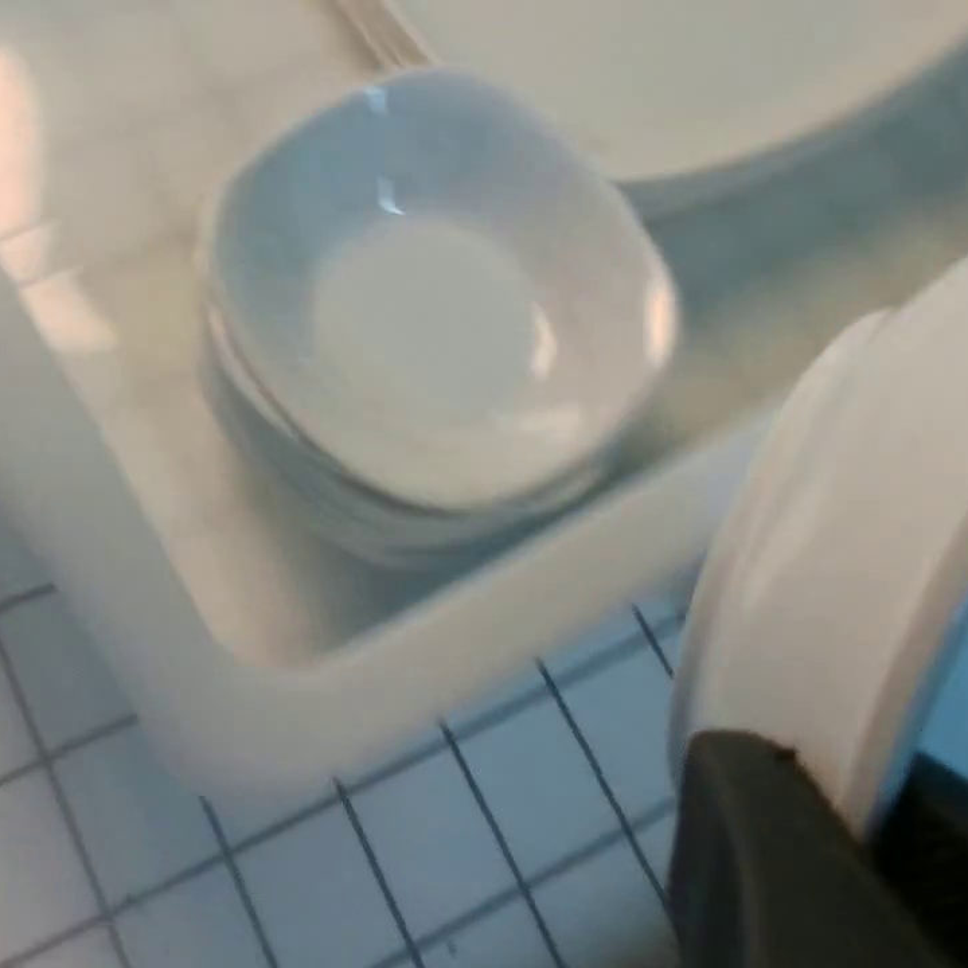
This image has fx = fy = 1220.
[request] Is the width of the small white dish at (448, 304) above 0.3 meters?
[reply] no
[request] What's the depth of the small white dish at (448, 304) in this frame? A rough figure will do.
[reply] 0.38 meters
